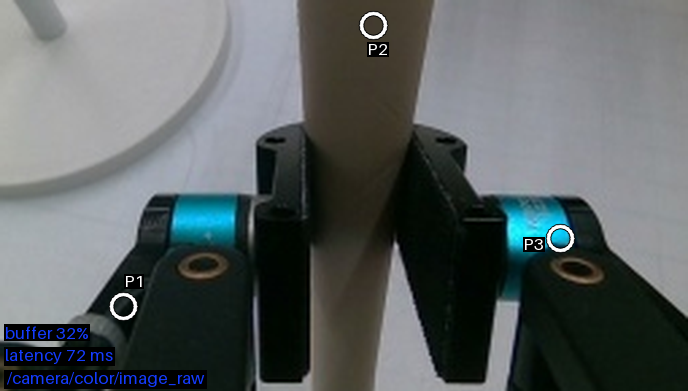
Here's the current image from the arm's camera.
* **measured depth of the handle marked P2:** 7.6 cm
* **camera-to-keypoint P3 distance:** 7.9 cm
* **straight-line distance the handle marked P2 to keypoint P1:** 4.6 cm
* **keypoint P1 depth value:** 6.5 cm
